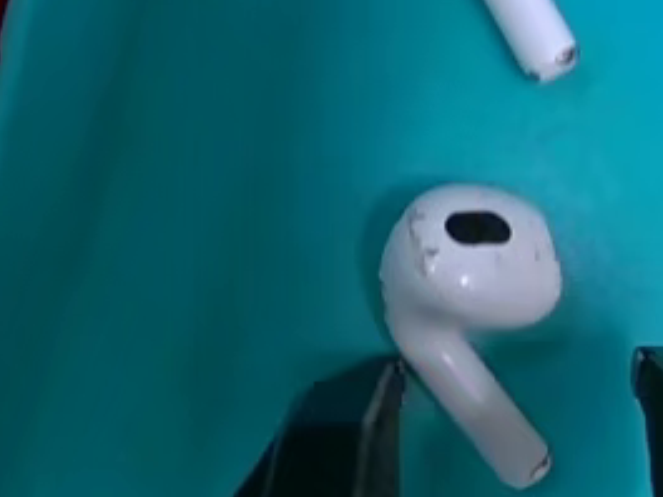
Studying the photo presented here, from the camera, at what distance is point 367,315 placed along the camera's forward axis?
11.1 centimetres

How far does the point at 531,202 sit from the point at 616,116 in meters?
0.015

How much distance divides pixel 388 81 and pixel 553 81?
19 mm

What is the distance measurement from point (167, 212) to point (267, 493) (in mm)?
47

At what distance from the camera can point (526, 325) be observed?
103mm

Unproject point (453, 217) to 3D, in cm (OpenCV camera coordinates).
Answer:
(1.3, -0.3, 10.2)

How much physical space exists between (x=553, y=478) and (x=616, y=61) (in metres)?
0.049

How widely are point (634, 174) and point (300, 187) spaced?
0.039 meters

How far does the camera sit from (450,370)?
10.3 cm

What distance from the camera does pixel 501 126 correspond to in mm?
113

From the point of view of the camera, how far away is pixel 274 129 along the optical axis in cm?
11.2

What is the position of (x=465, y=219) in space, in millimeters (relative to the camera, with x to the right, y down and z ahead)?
(14, -3, 102)

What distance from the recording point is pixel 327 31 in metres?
0.112

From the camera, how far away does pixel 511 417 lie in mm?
103

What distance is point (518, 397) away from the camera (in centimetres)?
10.7

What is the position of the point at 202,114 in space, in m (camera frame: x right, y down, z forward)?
(-0.014, -0.015, 0.111)

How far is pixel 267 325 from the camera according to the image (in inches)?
4.30
